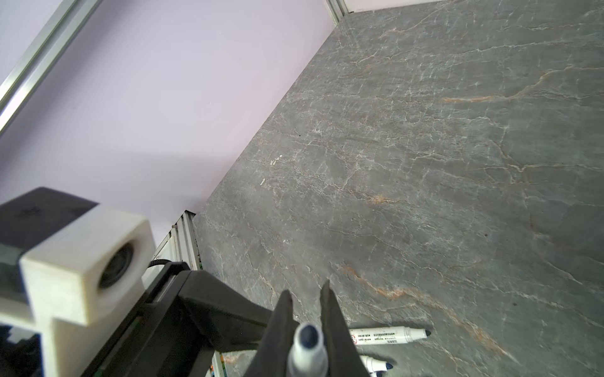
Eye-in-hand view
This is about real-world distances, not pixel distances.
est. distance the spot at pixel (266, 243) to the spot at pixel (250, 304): 257 millimeters
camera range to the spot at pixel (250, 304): 140 millimeters
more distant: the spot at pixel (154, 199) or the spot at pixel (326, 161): the spot at pixel (154, 199)
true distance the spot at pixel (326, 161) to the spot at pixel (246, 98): 337 millimeters
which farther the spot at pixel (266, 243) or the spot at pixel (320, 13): the spot at pixel (320, 13)
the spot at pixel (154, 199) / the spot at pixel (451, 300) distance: 677 millimeters
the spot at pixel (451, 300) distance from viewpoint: 211 millimeters
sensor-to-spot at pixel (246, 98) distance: 589 millimeters
